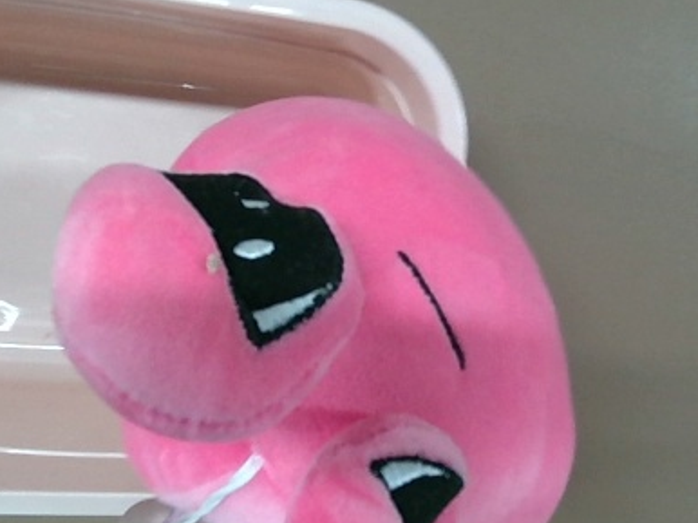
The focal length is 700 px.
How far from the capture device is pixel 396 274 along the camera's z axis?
0.176 m

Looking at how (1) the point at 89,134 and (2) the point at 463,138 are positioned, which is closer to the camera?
(2) the point at 463,138

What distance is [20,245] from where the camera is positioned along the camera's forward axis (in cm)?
45.2

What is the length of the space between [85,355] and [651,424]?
490 millimetres

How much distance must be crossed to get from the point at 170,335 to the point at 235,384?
1.4 centimetres

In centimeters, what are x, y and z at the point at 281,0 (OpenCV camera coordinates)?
(-2.7, -10.7, 30.3)

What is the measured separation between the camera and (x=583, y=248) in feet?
1.584

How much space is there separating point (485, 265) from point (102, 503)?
0.836 ft

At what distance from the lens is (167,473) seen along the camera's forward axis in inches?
6.80

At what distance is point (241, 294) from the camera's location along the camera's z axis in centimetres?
12.6

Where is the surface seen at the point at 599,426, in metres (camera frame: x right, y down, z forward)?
(0.189, 0.124, 0.505)

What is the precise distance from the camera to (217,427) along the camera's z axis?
12.3 centimetres

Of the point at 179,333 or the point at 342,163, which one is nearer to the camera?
the point at 179,333

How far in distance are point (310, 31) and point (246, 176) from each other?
0.610 feet

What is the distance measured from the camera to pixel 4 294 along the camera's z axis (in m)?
0.456

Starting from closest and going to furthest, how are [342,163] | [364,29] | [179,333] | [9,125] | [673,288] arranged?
[179,333], [342,163], [364,29], [9,125], [673,288]

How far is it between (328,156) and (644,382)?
404 millimetres

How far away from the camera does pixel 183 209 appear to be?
13.2 cm

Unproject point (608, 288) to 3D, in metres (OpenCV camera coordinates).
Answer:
(0.187, 0.019, 0.489)

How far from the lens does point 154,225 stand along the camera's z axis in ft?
0.414

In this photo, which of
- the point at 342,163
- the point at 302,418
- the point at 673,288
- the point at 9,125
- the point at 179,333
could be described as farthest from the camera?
the point at 673,288

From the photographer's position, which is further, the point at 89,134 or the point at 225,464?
the point at 89,134

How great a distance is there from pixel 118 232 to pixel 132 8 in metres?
0.221
